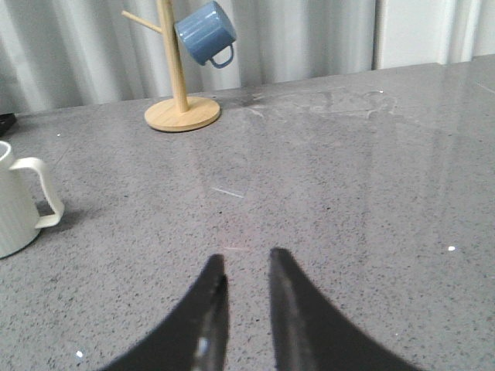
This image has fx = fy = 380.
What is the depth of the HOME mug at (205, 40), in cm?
58.9
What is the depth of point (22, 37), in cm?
69.3
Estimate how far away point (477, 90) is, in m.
0.62
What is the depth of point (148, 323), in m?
0.28
